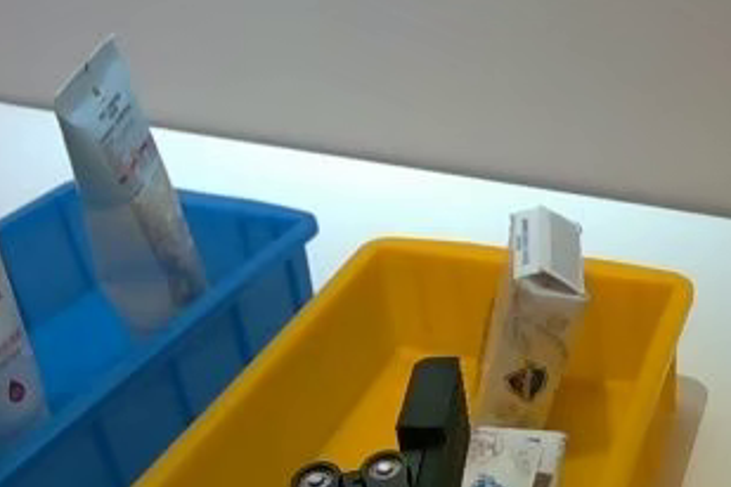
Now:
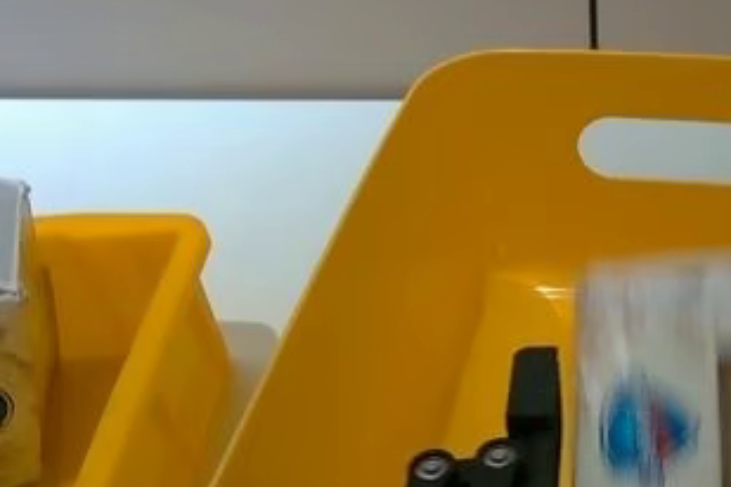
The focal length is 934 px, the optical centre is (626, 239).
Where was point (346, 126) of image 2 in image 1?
out of view
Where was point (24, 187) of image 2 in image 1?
[579, 228]
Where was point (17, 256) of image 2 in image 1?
[581, 273]
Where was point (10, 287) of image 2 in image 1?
[580, 291]
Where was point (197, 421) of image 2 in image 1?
[659, 435]
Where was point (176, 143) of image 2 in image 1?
[627, 232]
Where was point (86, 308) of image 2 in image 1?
[581, 333]
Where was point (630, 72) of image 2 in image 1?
out of view
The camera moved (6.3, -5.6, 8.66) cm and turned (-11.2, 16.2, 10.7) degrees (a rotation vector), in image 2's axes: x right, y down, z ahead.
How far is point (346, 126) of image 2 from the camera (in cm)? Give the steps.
Match in image 1: out of view, so can't triangulate
Estimated depth ≈ 53.2 cm
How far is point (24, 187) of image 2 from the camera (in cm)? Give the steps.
Match in image 1: (579, 228)
Lens distortion: too large to triangulate
Estimated depth ≈ 33.1 cm
